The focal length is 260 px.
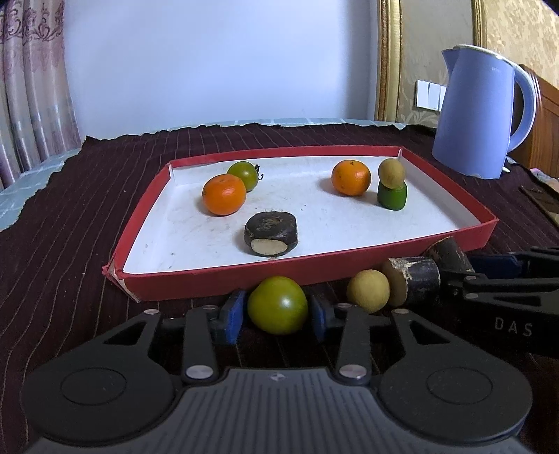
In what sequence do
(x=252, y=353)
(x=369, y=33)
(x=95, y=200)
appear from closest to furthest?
(x=252, y=353) → (x=95, y=200) → (x=369, y=33)

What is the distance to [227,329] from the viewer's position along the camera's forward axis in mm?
99

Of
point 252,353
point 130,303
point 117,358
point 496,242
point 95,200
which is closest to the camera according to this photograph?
point 117,358

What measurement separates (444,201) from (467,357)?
0.836 feet

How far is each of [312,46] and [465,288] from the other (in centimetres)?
85.9

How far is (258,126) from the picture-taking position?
1.745 ft

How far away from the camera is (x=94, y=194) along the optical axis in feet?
1.014

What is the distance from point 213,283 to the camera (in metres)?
0.155

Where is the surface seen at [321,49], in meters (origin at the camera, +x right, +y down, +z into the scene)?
(0.145, -0.599, 0.697)

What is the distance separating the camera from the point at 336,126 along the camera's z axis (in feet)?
1.716

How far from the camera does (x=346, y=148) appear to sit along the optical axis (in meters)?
0.320

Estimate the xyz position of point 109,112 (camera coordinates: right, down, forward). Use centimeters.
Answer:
(-68.4, -48.6, 82.2)

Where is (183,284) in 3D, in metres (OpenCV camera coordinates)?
(-0.057, 0.032, 0.151)

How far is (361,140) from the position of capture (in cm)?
46.3

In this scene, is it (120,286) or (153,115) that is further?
(153,115)

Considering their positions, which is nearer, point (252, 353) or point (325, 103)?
point (252, 353)

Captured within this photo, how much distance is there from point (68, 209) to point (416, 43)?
0.949 metres

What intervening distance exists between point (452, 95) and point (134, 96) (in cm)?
100.6

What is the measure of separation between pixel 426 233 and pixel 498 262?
88mm

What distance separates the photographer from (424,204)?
0.266 m

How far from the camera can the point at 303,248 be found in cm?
21.1

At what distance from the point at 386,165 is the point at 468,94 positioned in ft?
0.890
